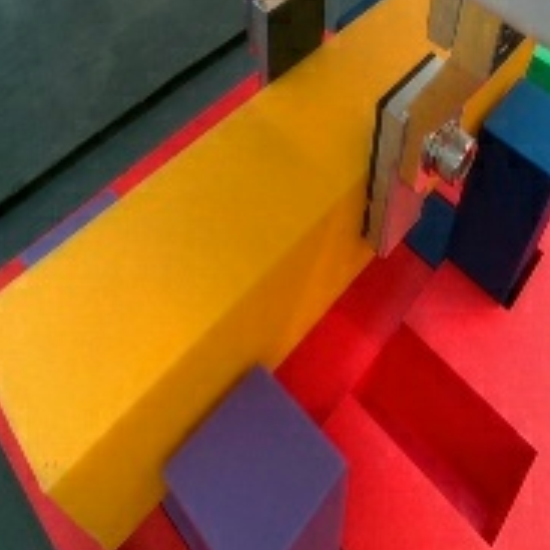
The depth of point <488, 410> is 17.4 centimetres.
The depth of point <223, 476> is 10.4 centimetres.
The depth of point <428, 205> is 23.2 centimetres.
